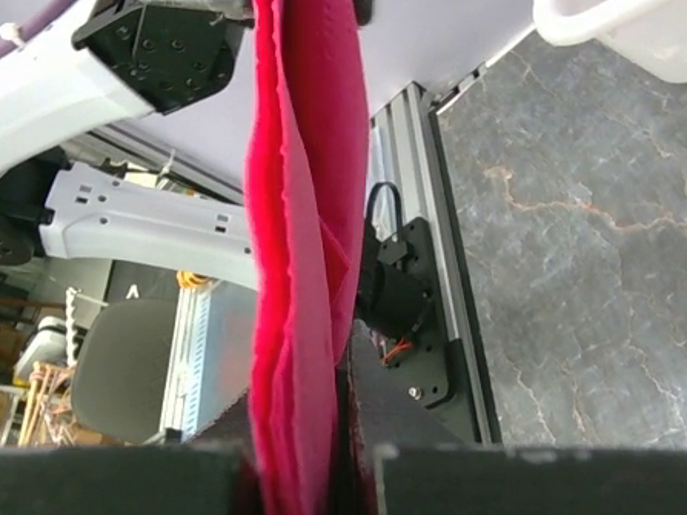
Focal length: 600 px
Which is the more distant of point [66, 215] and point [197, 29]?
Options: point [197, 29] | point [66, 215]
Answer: point [66, 215]
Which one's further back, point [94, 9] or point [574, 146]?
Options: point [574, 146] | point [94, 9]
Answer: point [574, 146]
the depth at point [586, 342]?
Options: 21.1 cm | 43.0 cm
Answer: 43.0 cm
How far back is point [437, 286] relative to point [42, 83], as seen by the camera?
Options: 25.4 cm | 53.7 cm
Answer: 25.4 cm
